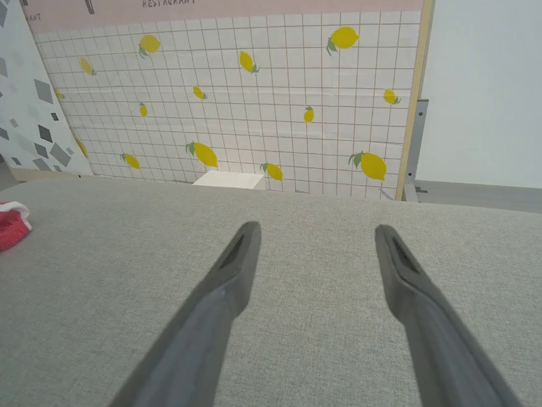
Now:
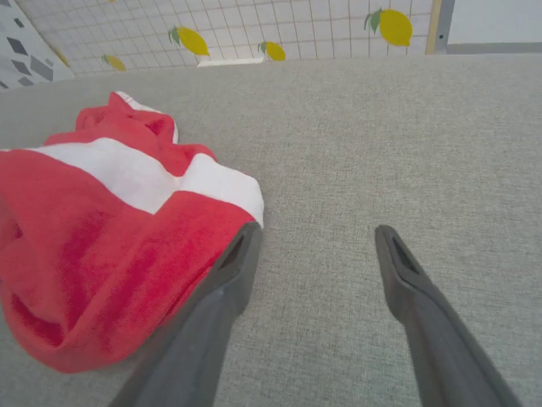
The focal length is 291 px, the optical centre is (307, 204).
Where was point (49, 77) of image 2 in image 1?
[64, 163]
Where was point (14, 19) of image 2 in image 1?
[52, 113]
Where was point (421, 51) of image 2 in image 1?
[394, 185]
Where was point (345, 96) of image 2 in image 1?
[332, 229]
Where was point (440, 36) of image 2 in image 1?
[408, 174]
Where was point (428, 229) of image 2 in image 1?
[389, 342]
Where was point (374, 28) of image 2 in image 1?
[356, 164]
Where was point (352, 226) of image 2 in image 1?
[333, 336]
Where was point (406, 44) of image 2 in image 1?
[381, 179]
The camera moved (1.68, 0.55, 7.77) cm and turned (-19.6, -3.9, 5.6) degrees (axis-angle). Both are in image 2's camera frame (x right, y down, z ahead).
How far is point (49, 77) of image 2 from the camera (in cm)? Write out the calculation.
Match in image 1: (64, 163)
Lens distortion: too large to triangulate
Estimated depth ≈ 109.9 cm
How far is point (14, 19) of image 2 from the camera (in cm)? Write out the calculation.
Match in image 1: (52, 113)
Lens distortion: too large to triangulate
Estimated depth ≈ 90.7 cm
